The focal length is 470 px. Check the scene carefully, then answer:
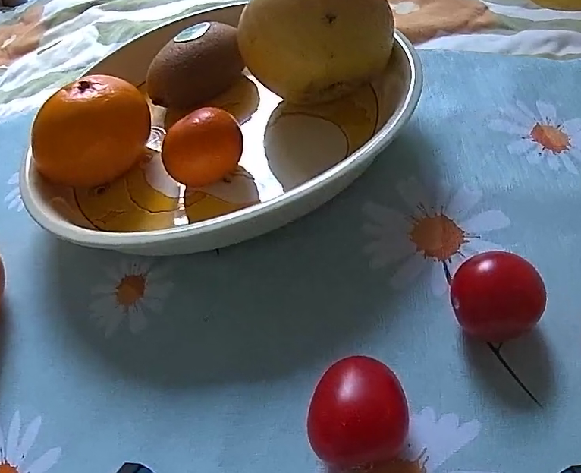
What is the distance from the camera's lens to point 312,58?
7.43 inches

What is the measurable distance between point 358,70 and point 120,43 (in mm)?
749

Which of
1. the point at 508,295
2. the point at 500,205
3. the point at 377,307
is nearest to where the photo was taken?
the point at 508,295

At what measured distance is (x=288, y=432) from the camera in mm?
141

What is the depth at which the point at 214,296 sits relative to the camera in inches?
7.04

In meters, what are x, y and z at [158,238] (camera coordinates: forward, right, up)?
(0.153, -0.044, 0.000)

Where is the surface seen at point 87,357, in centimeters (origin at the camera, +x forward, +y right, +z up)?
(17.2, -8.3, -4.5)

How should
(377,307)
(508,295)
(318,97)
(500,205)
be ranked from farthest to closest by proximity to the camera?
(318,97) > (500,205) > (377,307) > (508,295)

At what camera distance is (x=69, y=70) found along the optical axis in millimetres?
764

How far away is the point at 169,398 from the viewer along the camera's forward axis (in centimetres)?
15.5

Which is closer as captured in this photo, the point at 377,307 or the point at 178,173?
the point at 377,307

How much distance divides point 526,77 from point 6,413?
32.3 cm

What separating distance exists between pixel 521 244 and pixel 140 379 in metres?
0.158

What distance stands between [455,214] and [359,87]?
0.252 feet

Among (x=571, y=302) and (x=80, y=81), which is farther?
(x=80, y=81)

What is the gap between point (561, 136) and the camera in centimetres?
21.2

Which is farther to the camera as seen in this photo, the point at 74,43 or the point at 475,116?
the point at 74,43

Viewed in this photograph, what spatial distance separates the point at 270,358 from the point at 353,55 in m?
0.130

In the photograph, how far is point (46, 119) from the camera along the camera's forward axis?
19.0 cm

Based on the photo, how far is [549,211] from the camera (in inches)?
7.15

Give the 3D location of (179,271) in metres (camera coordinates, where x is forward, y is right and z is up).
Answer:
(0.189, -0.046, -0.013)

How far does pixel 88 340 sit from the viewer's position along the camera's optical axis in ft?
0.580

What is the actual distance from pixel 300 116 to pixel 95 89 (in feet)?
0.330
